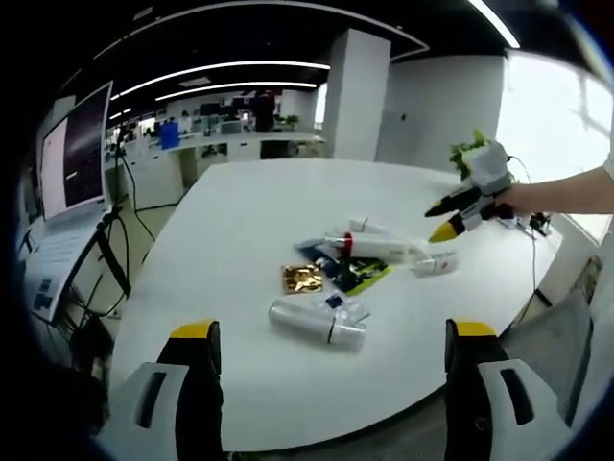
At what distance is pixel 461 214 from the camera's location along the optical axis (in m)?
0.27

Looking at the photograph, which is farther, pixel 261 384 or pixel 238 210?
pixel 238 210

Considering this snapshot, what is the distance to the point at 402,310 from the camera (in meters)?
0.28

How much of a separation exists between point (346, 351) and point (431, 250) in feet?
1.06

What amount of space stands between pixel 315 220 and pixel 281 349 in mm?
330

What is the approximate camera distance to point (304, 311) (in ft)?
0.78

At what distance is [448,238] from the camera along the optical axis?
292 mm

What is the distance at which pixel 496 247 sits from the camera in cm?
47.9

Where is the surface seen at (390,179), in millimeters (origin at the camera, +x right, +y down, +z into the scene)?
(313, -281, 932)

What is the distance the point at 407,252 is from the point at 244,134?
2.98 meters

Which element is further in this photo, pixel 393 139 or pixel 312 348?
pixel 393 139

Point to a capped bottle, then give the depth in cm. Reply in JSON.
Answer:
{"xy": [312, 322], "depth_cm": 22.7}

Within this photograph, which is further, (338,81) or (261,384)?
(338,81)

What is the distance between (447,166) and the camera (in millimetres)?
2301

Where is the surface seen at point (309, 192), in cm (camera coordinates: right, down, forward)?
(-5.7, -14.4, 65.1)

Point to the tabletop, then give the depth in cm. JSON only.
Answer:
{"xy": [240, 222], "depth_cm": 45.5}

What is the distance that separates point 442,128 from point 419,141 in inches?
18.93

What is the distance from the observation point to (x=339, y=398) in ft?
0.55

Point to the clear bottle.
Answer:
[434, 261]

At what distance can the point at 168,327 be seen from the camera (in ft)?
0.66
